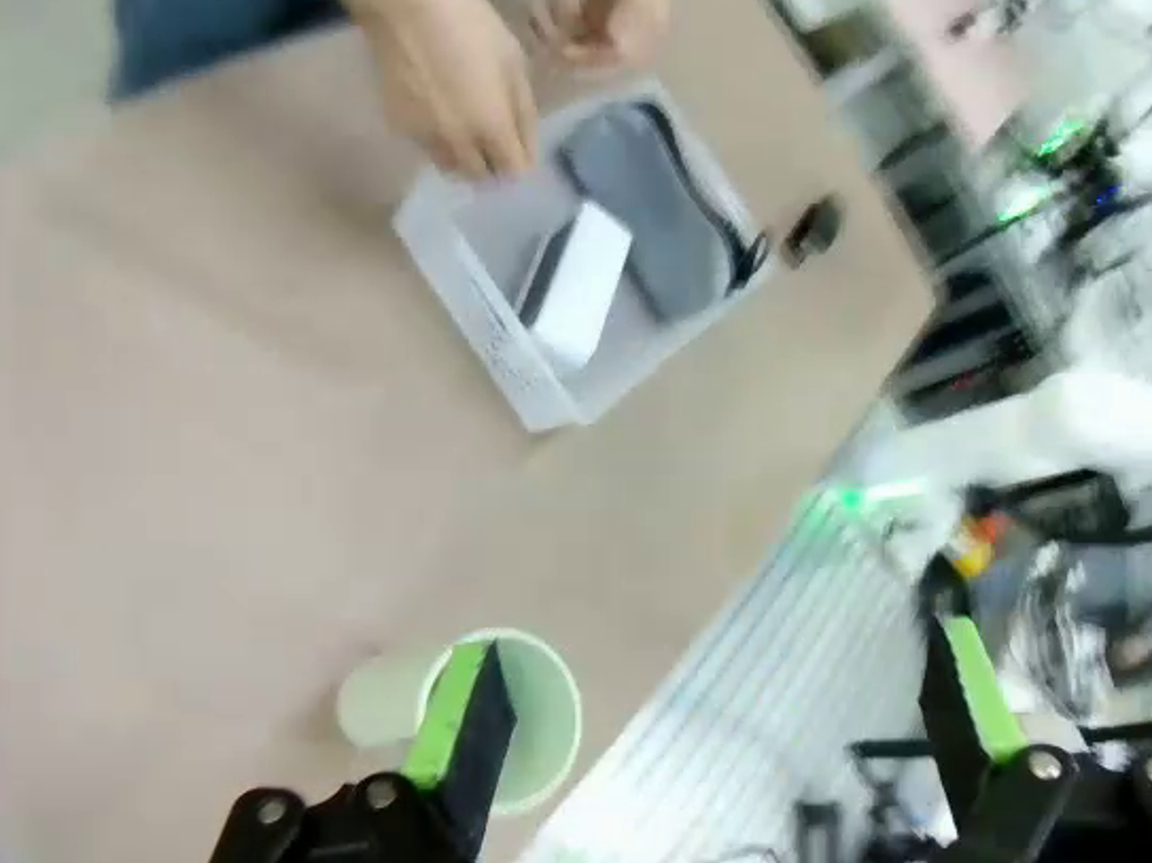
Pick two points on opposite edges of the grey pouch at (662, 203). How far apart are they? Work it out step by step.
Real size ≈ 18.9 cm
Endpoints: (601, 112), (723, 295)
Size in the image = √((723 - 601)² + (295 - 112)²) = 220 px
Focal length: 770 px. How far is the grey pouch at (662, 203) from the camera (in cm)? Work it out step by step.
Distance = focal length × real size / size in the image = 770 × 18.9 / 220 = 66.1 cm
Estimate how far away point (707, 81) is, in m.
0.839
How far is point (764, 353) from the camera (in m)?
0.777
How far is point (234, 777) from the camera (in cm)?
37.5
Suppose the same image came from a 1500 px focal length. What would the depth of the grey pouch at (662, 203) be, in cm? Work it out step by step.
Distance = focal length × real size / size in the image = 1500 × 18.9 / 220 = 128.9 cm
